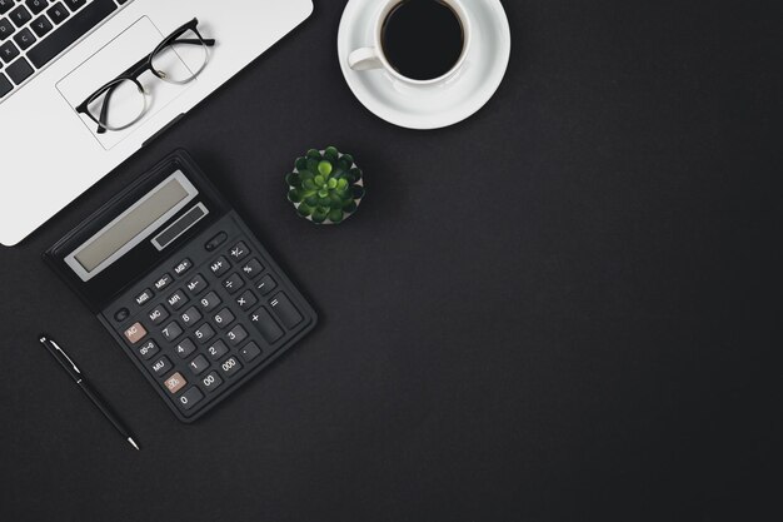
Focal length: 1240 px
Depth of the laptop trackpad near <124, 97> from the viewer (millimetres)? 1132 millimetres.
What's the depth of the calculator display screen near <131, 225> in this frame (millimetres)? 1119 millimetres or so.
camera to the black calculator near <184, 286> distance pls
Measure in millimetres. I'd say 1134 millimetres.
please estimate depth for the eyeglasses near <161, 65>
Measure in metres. That's 1.132 metres.
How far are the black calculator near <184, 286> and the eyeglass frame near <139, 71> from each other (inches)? 7.8 inches or so.
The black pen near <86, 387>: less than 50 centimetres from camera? No.
